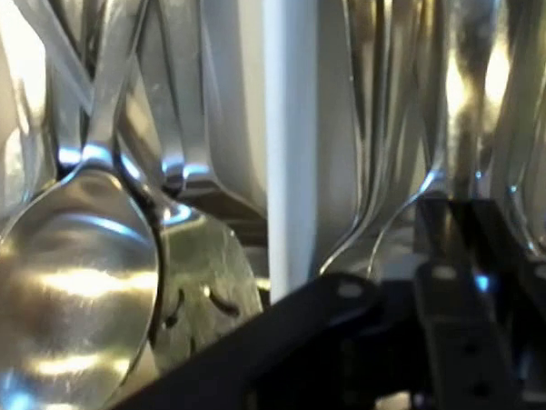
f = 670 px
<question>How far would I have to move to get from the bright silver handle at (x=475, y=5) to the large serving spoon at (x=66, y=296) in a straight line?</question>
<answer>6.2 in</answer>
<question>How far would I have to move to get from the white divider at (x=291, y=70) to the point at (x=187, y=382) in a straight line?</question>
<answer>4.2 in</answer>
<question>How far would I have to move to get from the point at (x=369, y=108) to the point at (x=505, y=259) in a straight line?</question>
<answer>3.5 in</answer>
